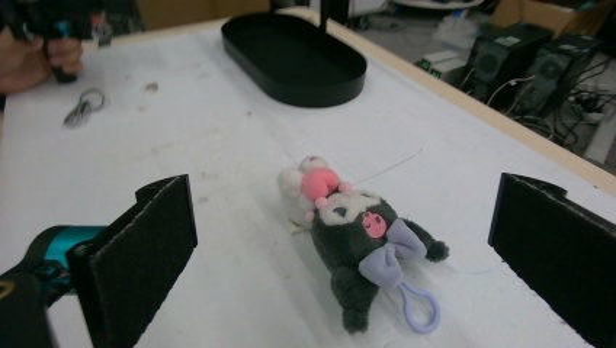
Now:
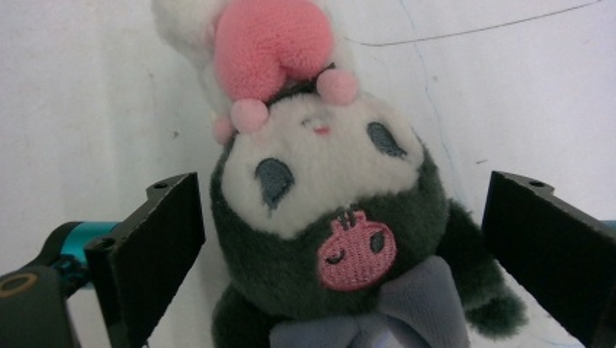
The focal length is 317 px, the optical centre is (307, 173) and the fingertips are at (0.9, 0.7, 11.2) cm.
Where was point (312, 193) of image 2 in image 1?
[353, 210]
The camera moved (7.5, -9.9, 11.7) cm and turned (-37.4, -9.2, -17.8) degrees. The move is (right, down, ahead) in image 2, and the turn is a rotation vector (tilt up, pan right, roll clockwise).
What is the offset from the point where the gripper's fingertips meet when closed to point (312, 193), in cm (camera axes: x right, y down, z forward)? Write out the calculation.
Match in image 1: (353, 210)
Lens distortion: small
Without the rotation = (353, 210) rotated by (37.4, 9.2, 17.8) degrees = (439, 11)
Parallax in y = 11 - 193 = -182 px
Pixels from centre = 11 - 173 = -162 px
Depth = (focal length * move down - pixels from centre * move ahead) / parallax = (317 * (-9.9) - (-162) * 11.7) / (-182) = (-3138.3 - (-1895.4)) / (-182) = -1242.9 / (-182) = 6.8 cm
Right of the camera = (x - centre x) * depth / focal length = (312 - 307) * 6.8 / 317 = 0.1 cm
Down from the camera = (y - centre y) * depth / focal length = (193 - 173) * 6.8 / 317 = 0.4 cm
Offset = (right, down, depth) - fingertips = (0.1, 0.4, 6.8) - (0.9, 0.7, 11.2) = (-0.8, -0.3, -4.4) cm
Between the fingers? maybe
